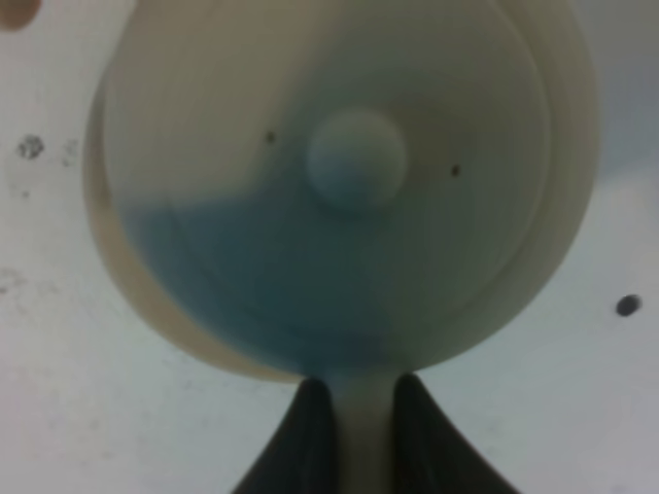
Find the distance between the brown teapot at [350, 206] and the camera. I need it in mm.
162 millimetres
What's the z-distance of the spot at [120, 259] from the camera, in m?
0.170 metres
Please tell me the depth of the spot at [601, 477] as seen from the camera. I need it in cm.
21.1 centimetres
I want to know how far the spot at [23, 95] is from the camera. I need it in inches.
6.0 inches
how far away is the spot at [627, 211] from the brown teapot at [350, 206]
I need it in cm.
8.2 centimetres
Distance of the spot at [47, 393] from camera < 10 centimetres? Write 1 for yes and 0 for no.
0
